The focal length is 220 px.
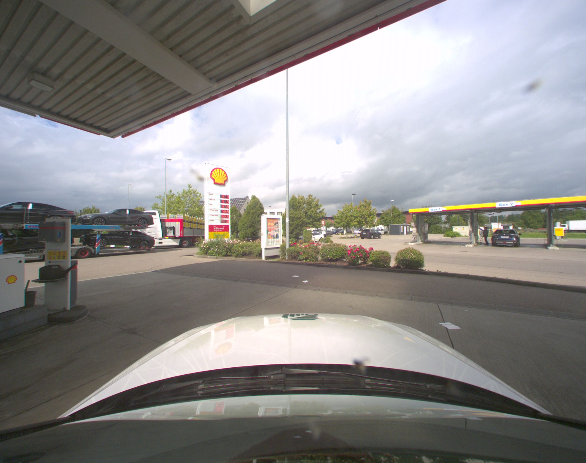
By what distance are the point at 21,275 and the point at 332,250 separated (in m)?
9.06

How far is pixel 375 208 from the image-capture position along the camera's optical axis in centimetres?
4199

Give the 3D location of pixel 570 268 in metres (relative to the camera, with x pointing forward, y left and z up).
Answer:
(9.16, -11.44, -1.59)

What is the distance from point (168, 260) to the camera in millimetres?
13590

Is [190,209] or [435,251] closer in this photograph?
[435,251]

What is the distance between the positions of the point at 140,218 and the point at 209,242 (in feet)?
27.1

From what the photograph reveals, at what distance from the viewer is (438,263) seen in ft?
36.5

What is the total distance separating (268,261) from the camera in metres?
11.8

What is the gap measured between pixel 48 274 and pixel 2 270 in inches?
38.6

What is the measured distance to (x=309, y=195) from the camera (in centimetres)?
3338

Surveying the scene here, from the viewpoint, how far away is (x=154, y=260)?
44.9 ft

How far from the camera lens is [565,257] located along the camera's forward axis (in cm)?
1213

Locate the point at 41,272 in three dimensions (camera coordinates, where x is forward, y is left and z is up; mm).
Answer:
(4005, 4664, -754)

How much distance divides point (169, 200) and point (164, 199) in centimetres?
163

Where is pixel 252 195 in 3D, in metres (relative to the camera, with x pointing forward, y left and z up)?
(34.23, 6.99, 5.38)

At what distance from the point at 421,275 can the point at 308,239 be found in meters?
17.8

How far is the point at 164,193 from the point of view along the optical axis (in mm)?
67417

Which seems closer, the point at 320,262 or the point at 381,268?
the point at 381,268

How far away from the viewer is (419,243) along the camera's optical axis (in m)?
23.6

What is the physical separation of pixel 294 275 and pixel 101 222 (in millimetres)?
16563

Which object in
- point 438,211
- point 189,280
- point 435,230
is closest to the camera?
point 189,280

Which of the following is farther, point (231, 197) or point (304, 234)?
point (304, 234)

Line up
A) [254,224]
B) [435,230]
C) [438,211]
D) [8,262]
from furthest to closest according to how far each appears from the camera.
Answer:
[435,230] → [254,224] → [438,211] → [8,262]
